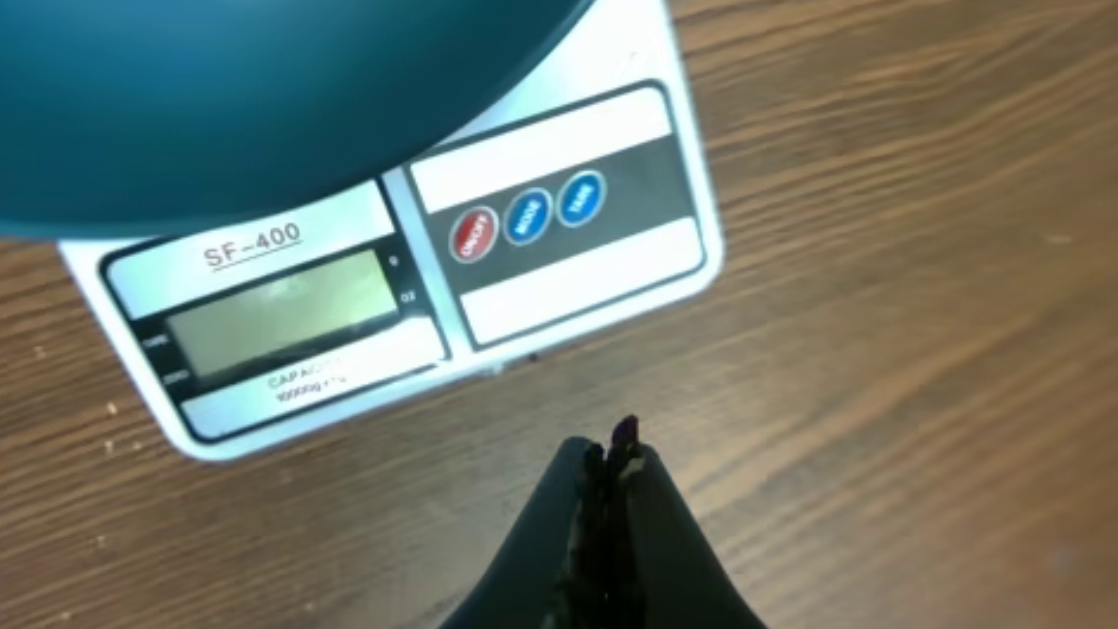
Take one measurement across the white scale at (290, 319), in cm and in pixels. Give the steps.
Real size ≈ 15.3 cm
Opposite edges: (141, 392), (690, 105)
Apparent size = sqrt((690 - 141)^2 + (392 - 105)^2) = 619 px
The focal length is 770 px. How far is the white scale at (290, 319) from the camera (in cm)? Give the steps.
Distance = focal length * real size / apparent size = 770 * 15.3 / 619 = 19.0 cm
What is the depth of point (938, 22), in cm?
22.9
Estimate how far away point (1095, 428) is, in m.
0.27
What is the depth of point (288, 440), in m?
0.21
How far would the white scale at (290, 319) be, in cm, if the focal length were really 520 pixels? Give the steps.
Distance = focal length * real size / apparent size = 520 * 15.3 / 619 = 12.9 cm
